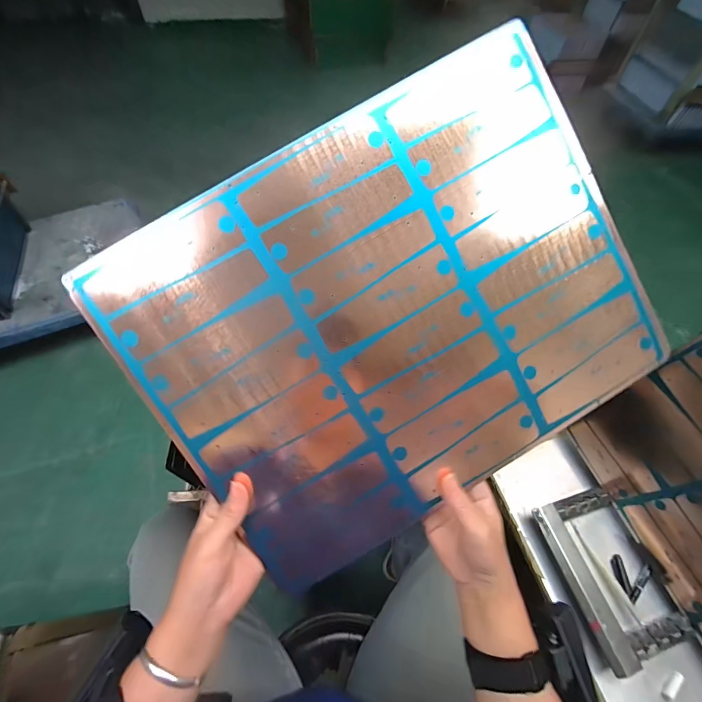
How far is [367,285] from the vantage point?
30.4 cm

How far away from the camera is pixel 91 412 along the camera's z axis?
1.07 m

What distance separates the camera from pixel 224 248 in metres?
0.30

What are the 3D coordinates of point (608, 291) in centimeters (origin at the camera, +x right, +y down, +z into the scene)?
(24.5, -5.6, 32.8)

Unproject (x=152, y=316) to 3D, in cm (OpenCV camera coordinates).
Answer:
(-16.7, -2.9, 29.0)

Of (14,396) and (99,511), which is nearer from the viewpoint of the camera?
(99,511)

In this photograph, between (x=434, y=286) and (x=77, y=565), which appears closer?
(x=434, y=286)

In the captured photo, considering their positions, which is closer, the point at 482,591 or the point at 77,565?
the point at 482,591

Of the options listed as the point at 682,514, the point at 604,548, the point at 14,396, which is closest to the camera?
the point at 682,514

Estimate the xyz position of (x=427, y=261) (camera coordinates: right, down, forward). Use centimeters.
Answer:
(6.8, -8.0, 30.7)

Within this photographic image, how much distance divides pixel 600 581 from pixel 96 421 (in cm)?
127.8

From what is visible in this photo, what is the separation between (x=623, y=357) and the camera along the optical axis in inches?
13.22

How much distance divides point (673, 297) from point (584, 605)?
123.7 cm

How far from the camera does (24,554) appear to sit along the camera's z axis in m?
0.90

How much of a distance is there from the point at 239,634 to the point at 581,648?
44.9cm

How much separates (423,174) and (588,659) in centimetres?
62.2

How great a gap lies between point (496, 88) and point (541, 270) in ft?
0.55

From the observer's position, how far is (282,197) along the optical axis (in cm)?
29.1

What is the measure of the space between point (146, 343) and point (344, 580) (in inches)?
31.56

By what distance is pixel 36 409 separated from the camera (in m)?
1.07

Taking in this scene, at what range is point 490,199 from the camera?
1.020 feet

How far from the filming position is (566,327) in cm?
33.0

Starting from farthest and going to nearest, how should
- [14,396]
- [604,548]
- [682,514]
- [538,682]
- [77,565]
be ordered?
[14,396], [77,565], [604,548], [682,514], [538,682]
